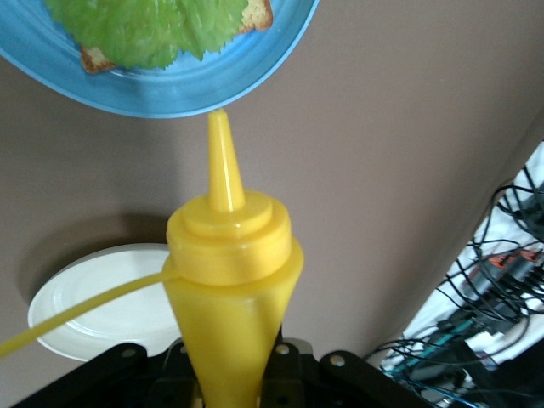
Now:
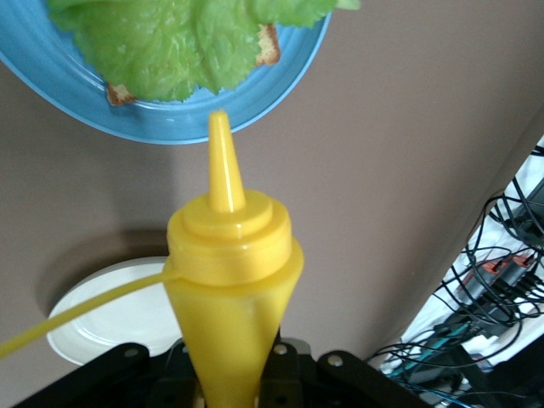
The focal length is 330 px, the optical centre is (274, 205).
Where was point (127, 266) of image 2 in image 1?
[116, 253]
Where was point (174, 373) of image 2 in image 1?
on the gripper
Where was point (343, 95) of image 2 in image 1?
[343, 70]
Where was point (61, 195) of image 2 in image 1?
[40, 174]
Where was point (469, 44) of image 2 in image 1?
[480, 16]
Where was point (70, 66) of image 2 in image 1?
[39, 27]
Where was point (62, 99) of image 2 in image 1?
[30, 62]
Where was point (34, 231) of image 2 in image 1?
[12, 213]
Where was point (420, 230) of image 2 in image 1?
[424, 221]
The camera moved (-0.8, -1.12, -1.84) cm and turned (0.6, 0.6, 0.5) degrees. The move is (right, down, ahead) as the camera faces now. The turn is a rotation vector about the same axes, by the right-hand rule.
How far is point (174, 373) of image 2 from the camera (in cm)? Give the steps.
In image 1: it moves with the camera, so can't triangulate
Estimated depth ≈ 10.5 cm
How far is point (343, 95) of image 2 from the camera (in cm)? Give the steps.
In image 1: (343, 70)
Lens distortion: small
With the camera's turn undone = (343, 70) rotated by (-0.6, -0.6, -0.5) degrees = (338, 74)
Shift in y = 74 - 95 = -21 px
Pixels from centre = 74 - 205 = -131 px
Depth = (focal length * move down - pixels from centre * move ahead) / shift = (330 * (-1.12) - (-131) * (-1.84)) / (-21) = (-369.6 - 241.04) / (-21) = -610.64 / (-21) = 29.1 cm
